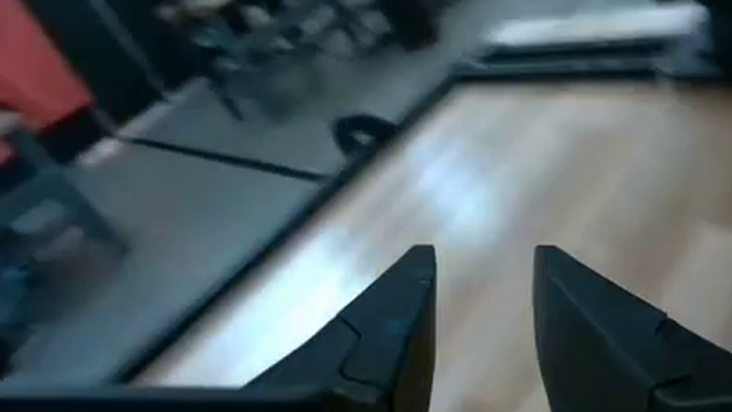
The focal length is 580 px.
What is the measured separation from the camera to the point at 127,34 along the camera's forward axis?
4.34 metres

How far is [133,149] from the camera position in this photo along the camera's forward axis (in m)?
4.75

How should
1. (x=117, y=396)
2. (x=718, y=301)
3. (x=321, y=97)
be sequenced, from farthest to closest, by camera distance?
(x=321, y=97), (x=718, y=301), (x=117, y=396)

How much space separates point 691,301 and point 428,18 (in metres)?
3.66

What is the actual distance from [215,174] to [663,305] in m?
3.38

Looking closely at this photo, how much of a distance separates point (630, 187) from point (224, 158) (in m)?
3.44

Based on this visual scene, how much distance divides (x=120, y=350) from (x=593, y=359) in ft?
8.52

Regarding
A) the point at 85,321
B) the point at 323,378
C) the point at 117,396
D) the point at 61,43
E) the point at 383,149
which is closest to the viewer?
the point at 117,396

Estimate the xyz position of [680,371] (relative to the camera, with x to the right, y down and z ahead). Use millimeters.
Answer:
(34, 18, 59)

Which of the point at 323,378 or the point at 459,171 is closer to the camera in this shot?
the point at 323,378

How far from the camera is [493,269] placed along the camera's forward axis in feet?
1.56

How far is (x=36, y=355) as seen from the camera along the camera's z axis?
106.81 inches

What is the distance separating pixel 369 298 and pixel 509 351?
0.34m

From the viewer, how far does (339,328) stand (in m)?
0.07

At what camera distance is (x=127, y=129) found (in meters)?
4.42

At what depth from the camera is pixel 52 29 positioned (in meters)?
4.11

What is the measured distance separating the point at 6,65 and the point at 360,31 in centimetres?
234.4

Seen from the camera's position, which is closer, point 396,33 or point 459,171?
point 459,171

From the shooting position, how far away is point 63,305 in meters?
3.00

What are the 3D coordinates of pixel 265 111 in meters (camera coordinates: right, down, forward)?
(-0.684, -0.661, 4.129)

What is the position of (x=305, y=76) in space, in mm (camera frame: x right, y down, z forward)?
(-447, -984, 4422)

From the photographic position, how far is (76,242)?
3608 mm

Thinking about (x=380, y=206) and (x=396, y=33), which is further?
(x=396, y=33)
